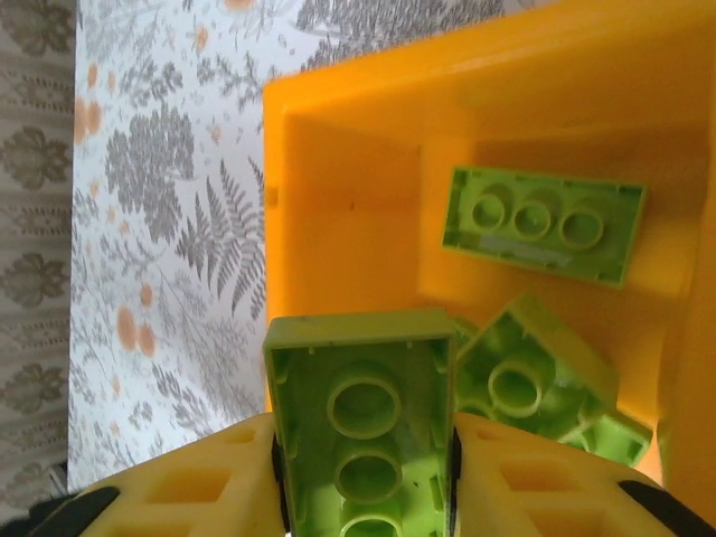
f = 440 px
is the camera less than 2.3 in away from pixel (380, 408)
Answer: No.
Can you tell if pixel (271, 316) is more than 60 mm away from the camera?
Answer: Yes.
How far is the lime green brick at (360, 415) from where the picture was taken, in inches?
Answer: Looks like 3.1 in.
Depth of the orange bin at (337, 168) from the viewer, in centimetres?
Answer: Approximately 14.7 cm.
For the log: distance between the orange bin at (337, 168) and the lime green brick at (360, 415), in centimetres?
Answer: About 9.1 cm, straight-line.
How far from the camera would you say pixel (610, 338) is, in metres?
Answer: 0.146 m or so.
